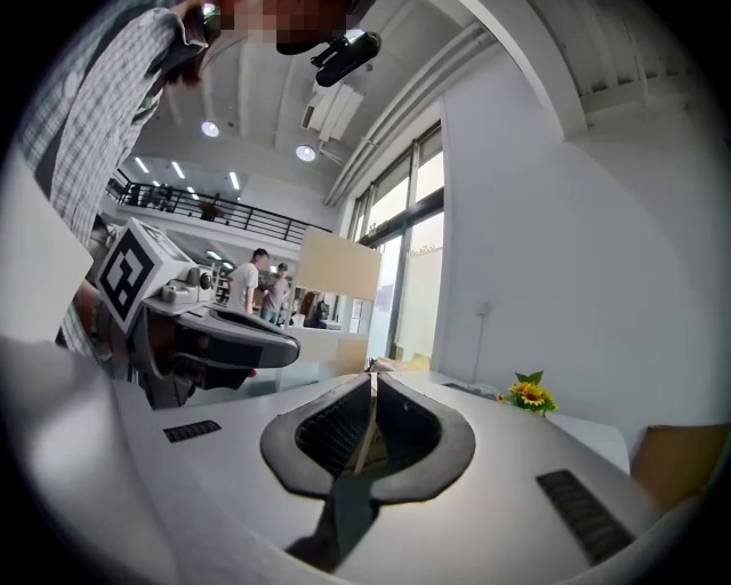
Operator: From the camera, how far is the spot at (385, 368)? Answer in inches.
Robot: Around 52.7 inches.
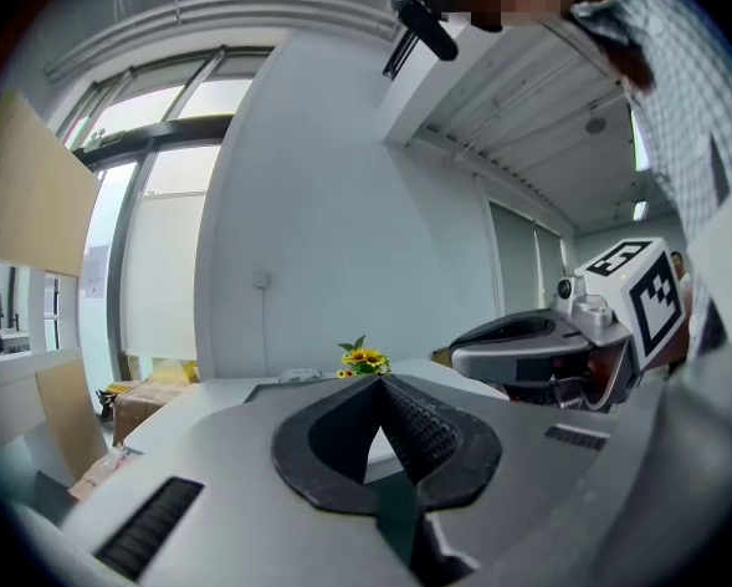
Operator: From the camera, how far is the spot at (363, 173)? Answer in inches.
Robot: Around 46.0 inches.
